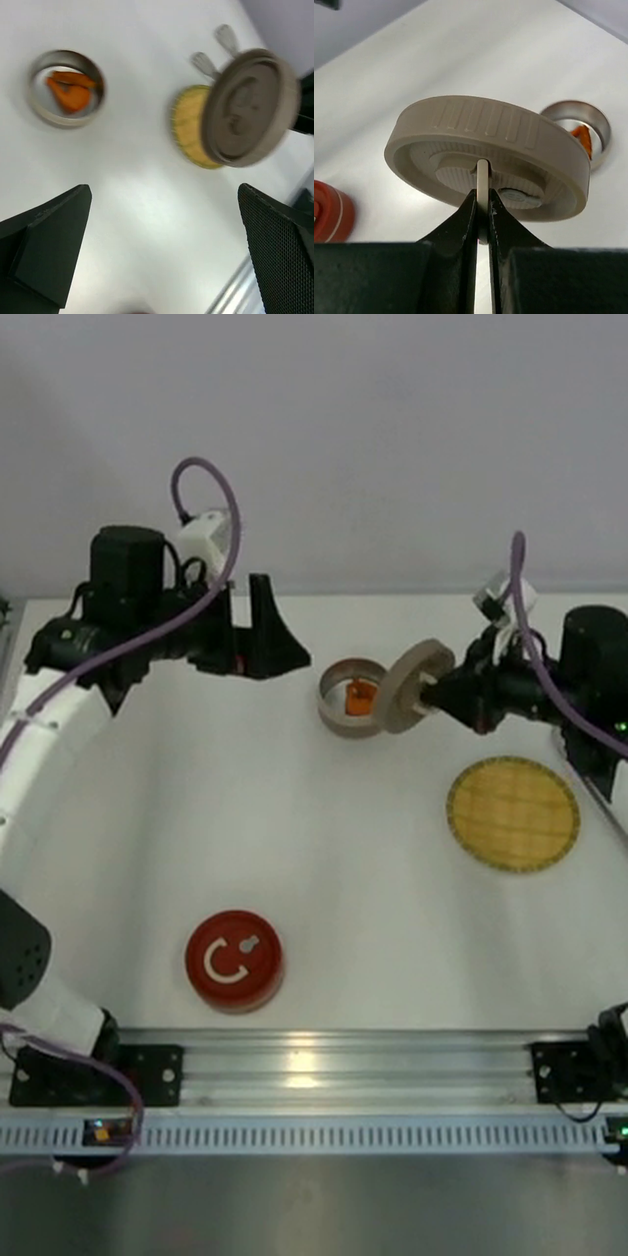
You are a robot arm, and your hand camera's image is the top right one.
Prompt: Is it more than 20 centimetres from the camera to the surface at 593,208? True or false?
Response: true

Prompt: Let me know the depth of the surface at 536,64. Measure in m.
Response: approximately 0.487 metres

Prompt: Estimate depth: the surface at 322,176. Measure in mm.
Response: approximately 503 millimetres

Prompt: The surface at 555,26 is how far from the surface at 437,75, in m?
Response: approximately 0.265 metres

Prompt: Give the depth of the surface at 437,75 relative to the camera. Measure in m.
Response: approximately 0.540 metres

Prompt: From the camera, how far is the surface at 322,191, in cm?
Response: approximately 40.9 centimetres

